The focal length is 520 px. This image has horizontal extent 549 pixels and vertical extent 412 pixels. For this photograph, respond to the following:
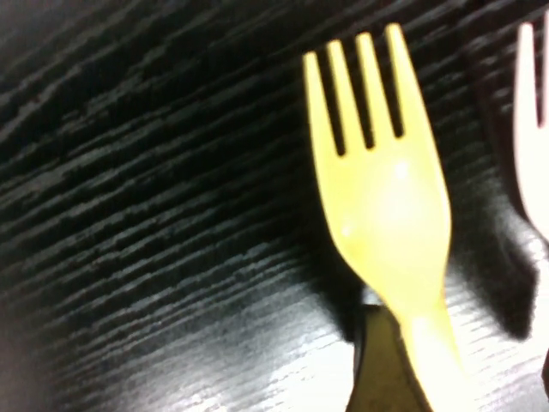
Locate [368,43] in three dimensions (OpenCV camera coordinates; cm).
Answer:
(2.2, -3.8, 11.8)

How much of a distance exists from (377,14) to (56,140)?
7.6 centimetres

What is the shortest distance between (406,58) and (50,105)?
0.079 metres

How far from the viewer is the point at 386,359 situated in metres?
0.087

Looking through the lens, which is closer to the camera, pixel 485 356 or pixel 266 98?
pixel 266 98

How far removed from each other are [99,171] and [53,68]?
0.079 ft

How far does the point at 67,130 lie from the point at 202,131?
3.0cm

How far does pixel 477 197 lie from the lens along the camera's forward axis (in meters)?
0.125

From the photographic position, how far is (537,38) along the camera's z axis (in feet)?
0.373

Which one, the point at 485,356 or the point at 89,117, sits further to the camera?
the point at 485,356

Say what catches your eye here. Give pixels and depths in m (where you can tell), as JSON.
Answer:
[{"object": "black table", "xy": [153, 215], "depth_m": 0.124}, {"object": "pale pink fork", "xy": [530, 129]}, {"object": "yellow fork", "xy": [383, 207]}]

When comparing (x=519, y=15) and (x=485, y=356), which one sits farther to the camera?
(x=485, y=356)

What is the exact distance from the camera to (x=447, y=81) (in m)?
0.116

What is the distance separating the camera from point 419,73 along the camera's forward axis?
0.378ft

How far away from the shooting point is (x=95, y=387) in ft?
0.458

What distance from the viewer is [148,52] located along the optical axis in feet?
0.368

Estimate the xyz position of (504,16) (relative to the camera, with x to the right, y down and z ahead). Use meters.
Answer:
(0.050, -0.042, 0.112)

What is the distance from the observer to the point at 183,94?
115mm
